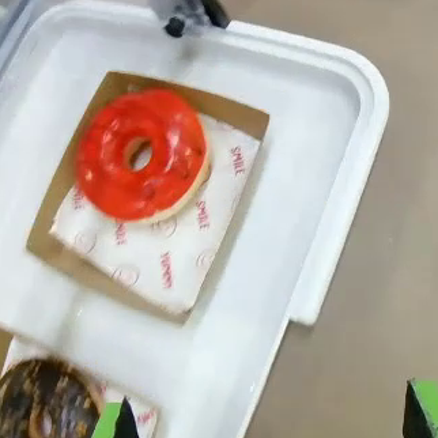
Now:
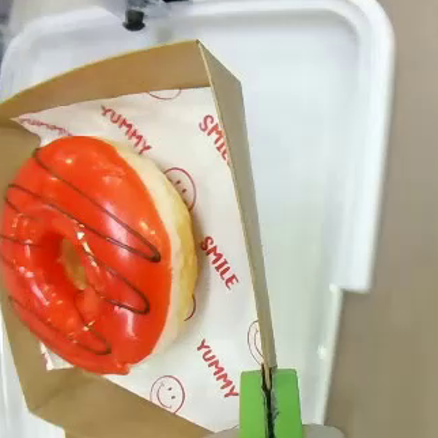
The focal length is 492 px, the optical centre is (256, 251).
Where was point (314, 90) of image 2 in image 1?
[309, 141]
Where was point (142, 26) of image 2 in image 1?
[179, 35]
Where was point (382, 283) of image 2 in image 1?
[323, 326]
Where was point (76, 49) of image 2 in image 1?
[102, 39]
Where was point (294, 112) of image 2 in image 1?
[286, 154]
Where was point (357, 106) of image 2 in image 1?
[345, 162]
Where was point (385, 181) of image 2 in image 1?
[349, 236]
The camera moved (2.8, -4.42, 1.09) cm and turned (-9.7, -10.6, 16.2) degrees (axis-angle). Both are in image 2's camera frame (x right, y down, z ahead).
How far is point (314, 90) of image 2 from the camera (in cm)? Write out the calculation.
In image 1: (309, 141)
Lens distortion: too large to triangulate
Depth by eye ≈ 28.5 cm
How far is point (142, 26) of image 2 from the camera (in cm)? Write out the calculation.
In image 1: (179, 35)
Lens distortion: too large to triangulate
Depth by eye ≈ 28.1 cm
